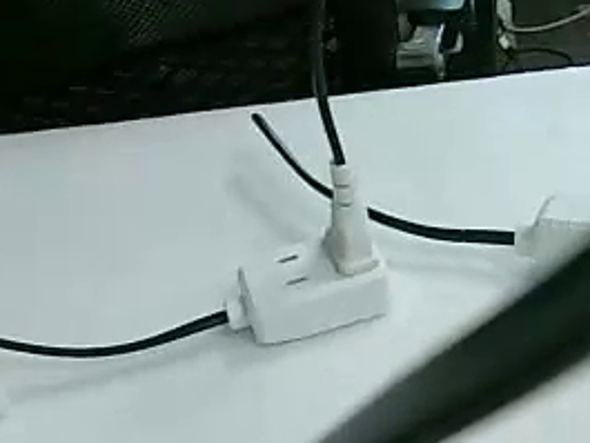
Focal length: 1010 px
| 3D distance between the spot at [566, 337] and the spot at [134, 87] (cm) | 59.0 |
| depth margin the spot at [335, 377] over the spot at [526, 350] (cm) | 25.1 |
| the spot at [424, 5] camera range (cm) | 62.0 |
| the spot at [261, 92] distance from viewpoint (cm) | 61.2 |
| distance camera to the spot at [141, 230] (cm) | 38.3 |
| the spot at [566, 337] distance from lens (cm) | 6.3 |
